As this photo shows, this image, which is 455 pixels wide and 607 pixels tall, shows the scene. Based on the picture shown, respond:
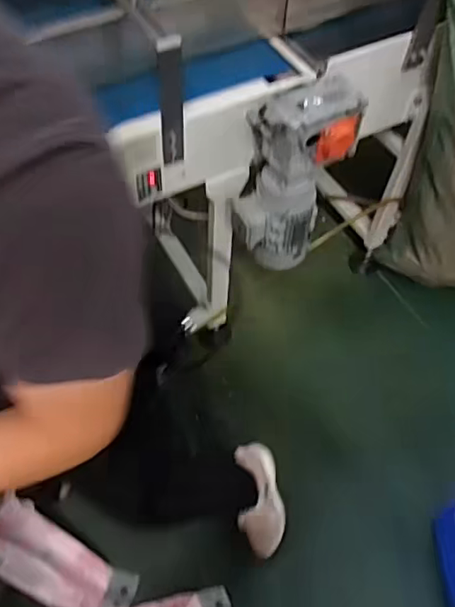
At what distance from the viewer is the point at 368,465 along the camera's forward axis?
154.8 centimetres

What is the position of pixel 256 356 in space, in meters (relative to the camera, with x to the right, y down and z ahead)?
(0.082, 0.153, 1.598)

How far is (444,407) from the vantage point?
1.638 m

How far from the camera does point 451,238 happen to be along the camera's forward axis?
4.846 ft

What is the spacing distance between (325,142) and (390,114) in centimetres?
51.6

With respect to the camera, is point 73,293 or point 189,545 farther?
point 189,545

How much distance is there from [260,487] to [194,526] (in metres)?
0.211

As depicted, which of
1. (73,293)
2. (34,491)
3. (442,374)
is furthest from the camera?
(442,374)

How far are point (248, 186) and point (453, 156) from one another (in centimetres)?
49.4

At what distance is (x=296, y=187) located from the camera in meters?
1.045

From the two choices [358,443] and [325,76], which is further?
[358,443]

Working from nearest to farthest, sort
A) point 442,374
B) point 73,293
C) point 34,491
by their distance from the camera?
1. point 73,293
2. point 34,491
3. point 442,374

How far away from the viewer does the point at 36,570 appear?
1217mm

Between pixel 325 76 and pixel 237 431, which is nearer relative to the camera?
pixel 325 76

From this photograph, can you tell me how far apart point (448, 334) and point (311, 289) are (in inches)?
17.31

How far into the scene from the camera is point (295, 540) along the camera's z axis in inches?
55.53

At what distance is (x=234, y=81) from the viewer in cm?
120.7

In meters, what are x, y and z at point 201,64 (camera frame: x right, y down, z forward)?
(-0.055, -0.502, 1.158)

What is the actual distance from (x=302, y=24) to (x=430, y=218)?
0.627m

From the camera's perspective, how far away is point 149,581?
50.10 inches

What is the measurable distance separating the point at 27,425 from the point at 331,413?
4.087ft

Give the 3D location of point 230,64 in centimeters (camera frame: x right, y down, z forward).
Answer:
(0.6, -51.0, 118.3)

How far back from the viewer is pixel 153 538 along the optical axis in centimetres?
129.4
